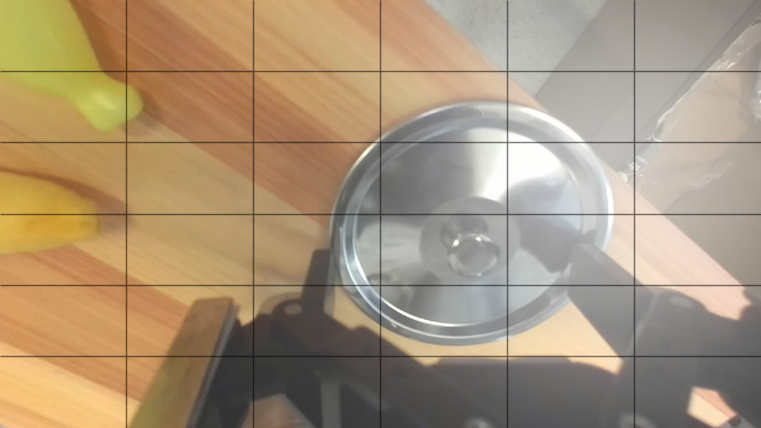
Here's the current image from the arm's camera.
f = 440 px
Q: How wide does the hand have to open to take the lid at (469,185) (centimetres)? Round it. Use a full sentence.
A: The span of the lid at (469,185) from edge to edge is 10 cm.
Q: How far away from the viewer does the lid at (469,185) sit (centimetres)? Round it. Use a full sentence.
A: The lid at (469,185) is at a depth of 15 cm.
